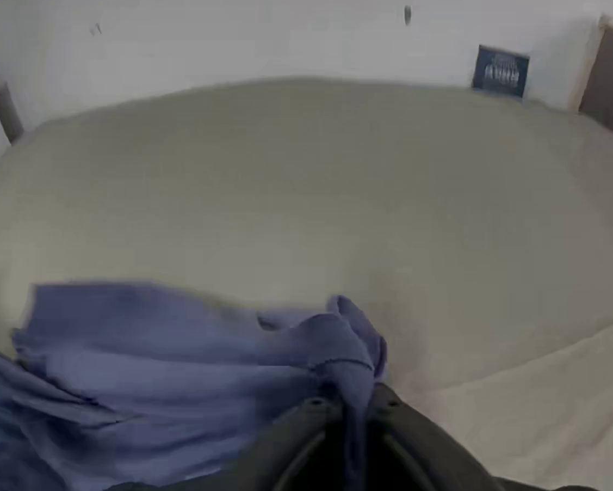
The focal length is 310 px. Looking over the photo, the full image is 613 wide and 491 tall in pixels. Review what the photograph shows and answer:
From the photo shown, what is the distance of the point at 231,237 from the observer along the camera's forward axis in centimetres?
35.9

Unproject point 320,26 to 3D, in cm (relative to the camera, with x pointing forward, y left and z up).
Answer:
(71.0, -1.5, 59.2)

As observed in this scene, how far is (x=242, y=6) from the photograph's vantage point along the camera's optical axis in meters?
0.68

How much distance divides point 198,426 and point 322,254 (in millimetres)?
207

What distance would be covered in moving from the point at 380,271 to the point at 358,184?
14.9cm

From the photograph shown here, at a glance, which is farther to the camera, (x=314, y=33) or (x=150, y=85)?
(x=150, y=85)

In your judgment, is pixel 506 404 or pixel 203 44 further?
pixel 203 44

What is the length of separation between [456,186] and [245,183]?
298 mm

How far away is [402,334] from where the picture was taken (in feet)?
0.85

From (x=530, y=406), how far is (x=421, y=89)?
0.77 meters

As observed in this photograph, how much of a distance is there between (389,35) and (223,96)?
18.70 inches

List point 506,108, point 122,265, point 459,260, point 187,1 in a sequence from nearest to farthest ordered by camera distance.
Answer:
point 459,260
point 122,265
point 506,108
point 187,1

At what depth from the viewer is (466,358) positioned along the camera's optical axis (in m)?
0.23

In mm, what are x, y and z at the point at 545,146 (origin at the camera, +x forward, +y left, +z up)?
(465, -462, 203)

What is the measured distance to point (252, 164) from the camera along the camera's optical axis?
0.47 m

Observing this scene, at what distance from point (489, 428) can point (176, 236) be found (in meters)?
0.39

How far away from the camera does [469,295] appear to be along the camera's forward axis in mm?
275

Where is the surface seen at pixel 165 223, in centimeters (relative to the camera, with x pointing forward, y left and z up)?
(38.9, 18.8, 2.8)

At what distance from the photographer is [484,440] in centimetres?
18.6

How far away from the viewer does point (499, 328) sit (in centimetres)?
24.6

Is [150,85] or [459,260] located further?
[150,85]

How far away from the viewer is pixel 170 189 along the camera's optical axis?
0.44 meters

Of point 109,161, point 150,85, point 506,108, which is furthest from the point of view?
point 150,85
